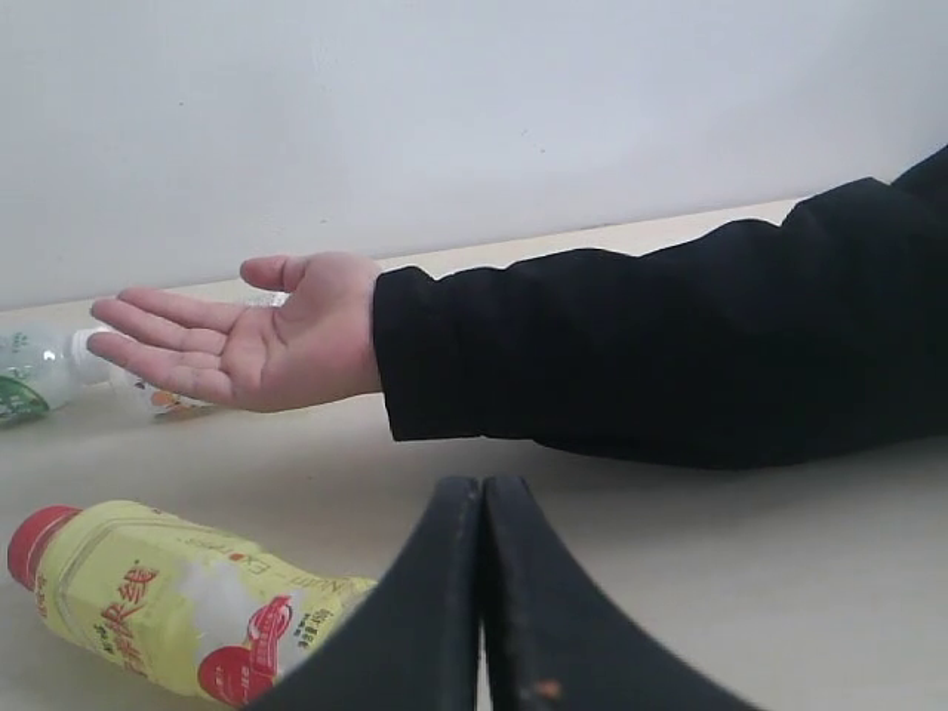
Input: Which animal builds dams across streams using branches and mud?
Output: Beavers build dams across streams.
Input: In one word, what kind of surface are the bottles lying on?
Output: Table
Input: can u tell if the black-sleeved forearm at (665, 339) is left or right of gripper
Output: right
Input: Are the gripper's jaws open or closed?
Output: They look closed.
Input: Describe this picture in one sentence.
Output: A person's arm in a black sleeve reaches in from the right with the palm open and facing up, with a yellow bottle with a red cap lying in front and other bottles lying behind the hand.
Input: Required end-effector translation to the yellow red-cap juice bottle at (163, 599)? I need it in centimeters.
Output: left by 12.1; down by 12.7; forward by 13.4
